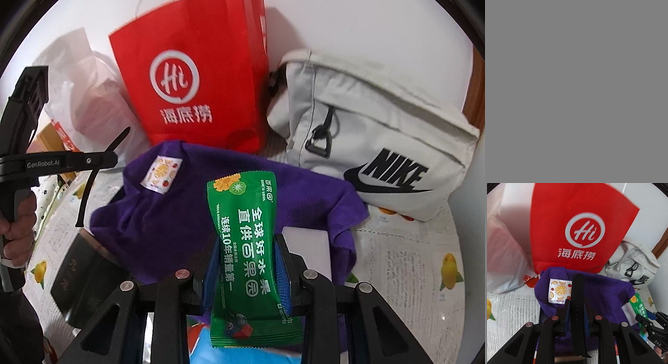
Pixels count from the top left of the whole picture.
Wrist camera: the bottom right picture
measured depth of the green packet at pixel x=638, y=307	0.167 m.
line length the purple cloth at pixel x=605, y=288 to the green packet at pixel x=638, y=307	0.135 m.
range to the black watch strap at pixel x=577, y=288	0.121 m.
point x=578, y=276 vs the purple cloth at pixel x=605, y=288 farther	The purple cloth at pixel x=605, y=288.
greater camera distance (point x=634, y=218, point x=603, y=284)	Point x=603, y=284.
3D distance between point x=542, y=310 and the black watch strap at pixel x=577, y=288	0.100 m.
point x=542, y=310 distance from viewpoint	0.159 m.
